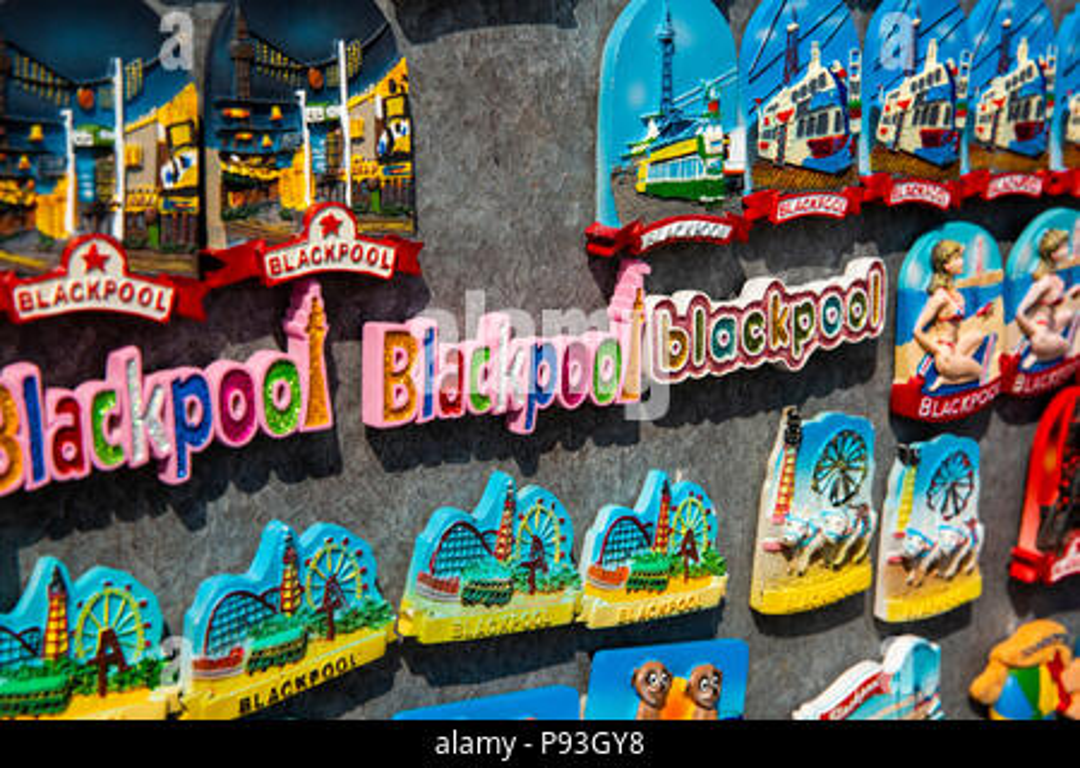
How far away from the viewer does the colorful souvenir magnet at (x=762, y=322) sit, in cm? Roughly 64.1 cm from the viewpoint.
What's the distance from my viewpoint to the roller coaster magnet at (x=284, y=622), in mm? It's about 560 mm away.
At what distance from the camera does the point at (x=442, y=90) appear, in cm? 57.7 cm or so.
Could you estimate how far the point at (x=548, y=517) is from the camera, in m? It's roughly 0.607 m from the lens.
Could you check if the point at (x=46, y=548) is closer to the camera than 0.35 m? no
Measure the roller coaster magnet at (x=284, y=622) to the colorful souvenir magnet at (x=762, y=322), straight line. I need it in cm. ~19.0 cm
